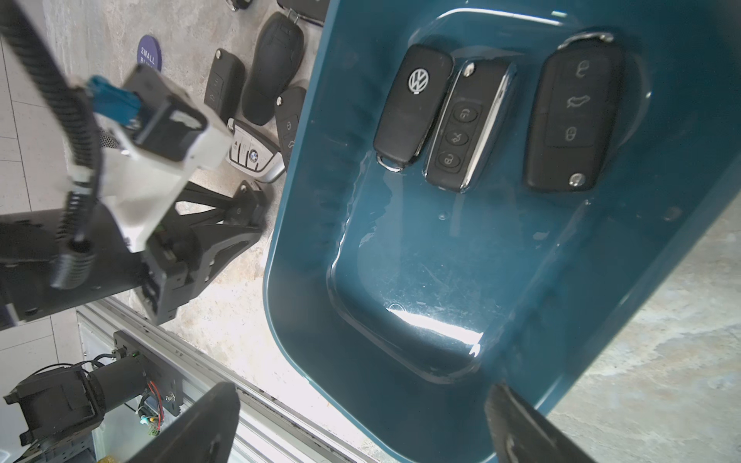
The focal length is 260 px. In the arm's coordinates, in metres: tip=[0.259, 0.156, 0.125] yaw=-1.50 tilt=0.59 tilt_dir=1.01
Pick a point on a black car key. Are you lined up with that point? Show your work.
Black car key: at (575, 108)
Going straight down, the gripper lands at: (433, 299)
Gap right in the image ≈ 0.070 m
Gap up in the image ≈ 0.108 m
Image right, in the arm's axes = (cos(yaw), sin(yaw)) = (cos(-1.50), sin(-1.50)) = (0.071, -0.997)
Image up, in the arm's axes = (-sin(yaw), cos(yaw)) = (0.997, 0.071)
Move = gap right · image right + gap up · image up = 0.070 · (0.071, -0.997) + 0.108 · (0.997, 0.071) = (0.113, -0.062) m
Goal = tip + move = (0.259, 0.156) + (0.113, -0.062) = (0.372, 0.094) m
Length of the move = √(0.113² + (-0.062)²) = 0.129 m
Lined up (within 0.02 m)? 0.129 ≥ 0.02, so no
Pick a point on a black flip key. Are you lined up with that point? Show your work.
Black flip key: at (420, 82)
Going straight down, the gripper lands at: (433, 299)
Gap right in the image ≈ -0.007 m
Gap up in the image ≈ 0.134 m
Image right, in the arm's axes = (cos(yaw), sin(yaw)) = (cos(-1.50), sin(-1.50)) = (0.071, -0.997)
Image up, in the arm's axes = (-sin(yaw), cos(yaw)) = (0.997, 0.071)
Move = gap right · image right + gap up · image up = -0.007 · (0.071, -0.997) + 0.134 · (0.997, 0.071) = (0.133, 0.016) m
Goal = tip + move = (0.259, 0.156) + (0.133, 0.016) = (0.392, 0.172) m
Length of the move = √(0.133² + 0.016²) = 0.134 m
Lined up (within 0.02 m)? 0.134 ≥ 0.02, so no
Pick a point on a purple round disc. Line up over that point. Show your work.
Purple round disc: at (148, 55)
Going straight down, the gripper lands at: (433, 299)
Gap right in the image ≈ -0.359 m
Gap up in the image ≈ 0.240 m
Image right, in the arm's axes = (cos(yaw), sin(yaw)) = (cos(-1.50), sin(-1.50)) = (0.071, -0.997)
Image up, in the arm's axes = (-sin(yaw), cos(yaw)) = (0.997, 0.071)
Move = gap right · image right + gap up · image up = -0.359 · (0.071, -0.997) + 0.240 · (0.997, 0.071) = (0.214, 0.375) m
Goal = tip + move = (0.259, 0.156) + (0.214, 0.375) = (0.473, 0.531) m
Length of the move = √(0.214² + 0.375²) = 0.432 m
Lined up before the move (within 0.02 m)? 0.432 ≥ 0.02, so no
